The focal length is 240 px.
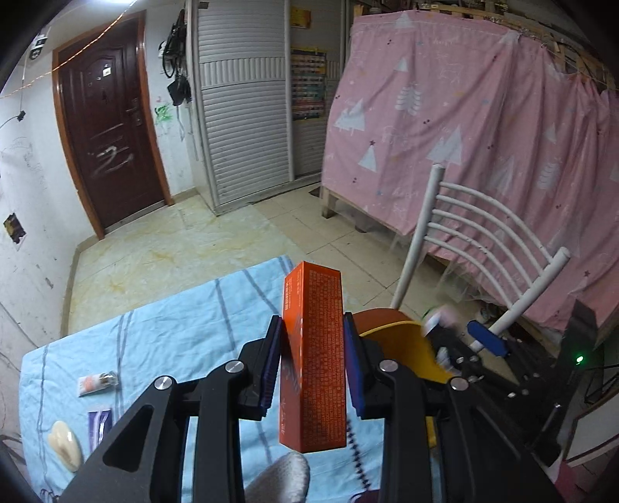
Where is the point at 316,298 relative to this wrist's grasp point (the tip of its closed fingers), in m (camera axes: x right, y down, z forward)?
(0.003, -0.018, -0.018)

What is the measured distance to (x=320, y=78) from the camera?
1.638 meters

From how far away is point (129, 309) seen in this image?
1144 millimetres

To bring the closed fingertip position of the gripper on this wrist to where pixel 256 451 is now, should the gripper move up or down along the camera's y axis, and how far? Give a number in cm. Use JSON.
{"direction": "down", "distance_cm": 13.6}

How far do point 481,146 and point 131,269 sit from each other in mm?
2267

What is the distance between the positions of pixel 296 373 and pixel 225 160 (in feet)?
6.029

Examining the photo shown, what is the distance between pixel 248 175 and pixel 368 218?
102.5cm

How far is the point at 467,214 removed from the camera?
95.6 cm

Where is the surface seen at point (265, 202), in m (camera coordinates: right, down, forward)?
(-0.389, -0.529, 1.989)

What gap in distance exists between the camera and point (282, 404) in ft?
0.321

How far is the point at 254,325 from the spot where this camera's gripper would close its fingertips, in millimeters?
156

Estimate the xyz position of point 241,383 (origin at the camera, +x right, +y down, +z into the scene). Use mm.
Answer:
(-24, 41, 71)

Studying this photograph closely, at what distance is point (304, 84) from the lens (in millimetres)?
1604

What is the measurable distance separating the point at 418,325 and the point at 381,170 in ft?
3.499

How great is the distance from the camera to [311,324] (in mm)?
105

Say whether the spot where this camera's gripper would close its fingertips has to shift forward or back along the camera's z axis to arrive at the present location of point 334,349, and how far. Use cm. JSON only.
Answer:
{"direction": "back", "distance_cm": 2.8}

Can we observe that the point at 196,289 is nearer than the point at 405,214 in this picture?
Yes

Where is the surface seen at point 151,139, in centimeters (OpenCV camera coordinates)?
(-142.4, -110.3, 154.8)

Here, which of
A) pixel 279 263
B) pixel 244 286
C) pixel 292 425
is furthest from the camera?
pixel 279 263

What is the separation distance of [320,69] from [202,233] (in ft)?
5.707

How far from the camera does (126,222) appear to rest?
5.978 feet

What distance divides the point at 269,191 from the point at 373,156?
1066 millimetres

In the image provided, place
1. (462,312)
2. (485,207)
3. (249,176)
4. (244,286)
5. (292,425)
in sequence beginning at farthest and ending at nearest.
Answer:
(249,176), (462,312), (485,207), (244,286), (292,425)

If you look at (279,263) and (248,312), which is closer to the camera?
(248,312)

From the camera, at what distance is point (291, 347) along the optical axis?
0.106 metres

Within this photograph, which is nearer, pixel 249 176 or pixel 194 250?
pixel 194 250

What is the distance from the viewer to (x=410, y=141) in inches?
41.24
